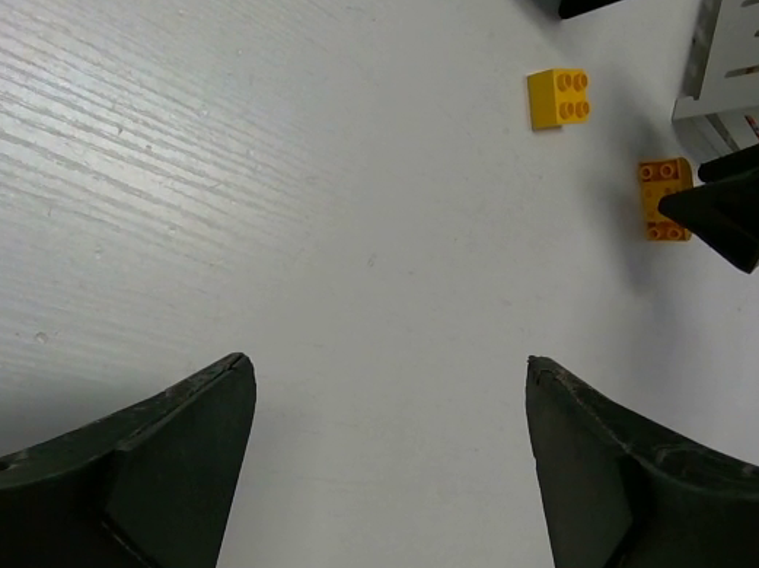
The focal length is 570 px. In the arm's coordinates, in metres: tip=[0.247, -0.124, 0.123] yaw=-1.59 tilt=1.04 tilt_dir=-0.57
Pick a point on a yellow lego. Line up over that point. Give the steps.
Yellow lego: at (557, 91)
Where the gripper would land: (212, 332)
Error right in the image ≈ 0.198 m
Error up in the image ≈ 0.132 m
Image right, in the arm's axes = (cos(yaw), sin(yaw)) = (cos(-1.59), sin(-1.59)) = (-0.019, -1.000)
Image up, in the arm's axes = (-sin(yaw), cos(yaw)) = (1.000, -0.019)
Move = error right * image right + error up * image up = 0.198 * (-0.019, -1.000) + 0.132 * (1.000, -0.019) = (0.128, -0.201) m
New position = tip + move = (0.247, -0.124) + (0.128, -0.201) = (0.375, -0.325) m
Length of the move = sqrt(0.128^2 + (-0.201)^2) = 0.238 m
Lined up to begin with (within 0.02 m)? 0.238 >= 0.02, so no
